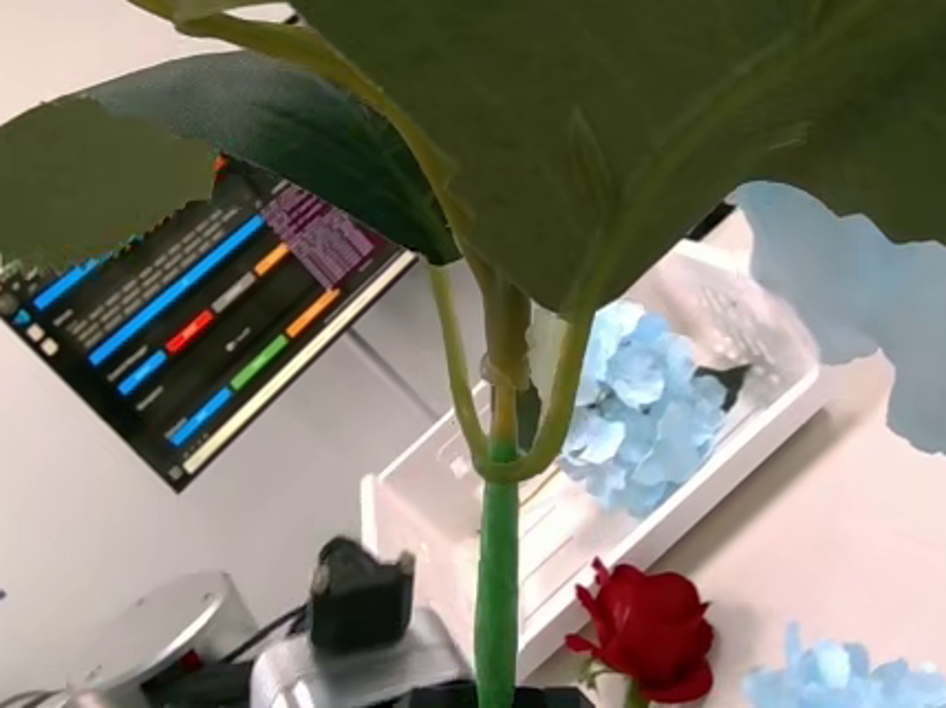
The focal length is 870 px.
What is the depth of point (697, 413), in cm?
67.2
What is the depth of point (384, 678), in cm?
16.5
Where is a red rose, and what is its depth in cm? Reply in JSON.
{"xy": [660, 636], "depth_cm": 50.2}
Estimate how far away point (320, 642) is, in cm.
17.0
